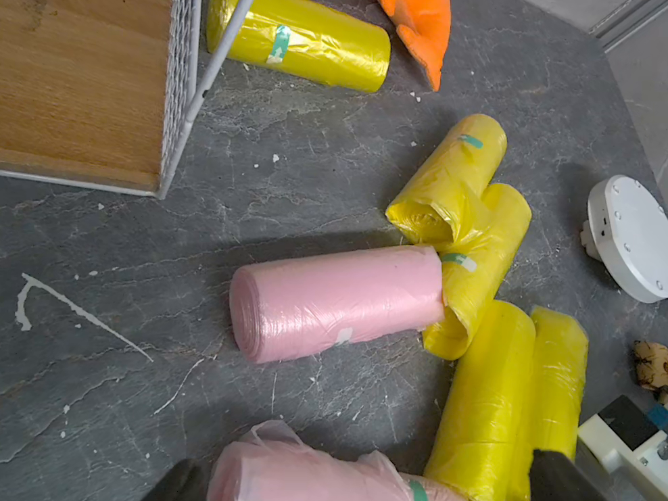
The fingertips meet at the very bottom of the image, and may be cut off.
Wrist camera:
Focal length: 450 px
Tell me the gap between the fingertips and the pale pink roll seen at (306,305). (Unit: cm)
Estimated at 14.9cm.

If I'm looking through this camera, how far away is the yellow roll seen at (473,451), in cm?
It's roughly 26.8cm from the lens.

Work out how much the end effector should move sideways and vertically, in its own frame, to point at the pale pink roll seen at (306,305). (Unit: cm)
It's 3.4cm left and 5.3cm down.

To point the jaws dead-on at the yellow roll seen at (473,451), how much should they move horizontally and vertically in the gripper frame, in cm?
It's 6.1cm right and 14.3cm down.

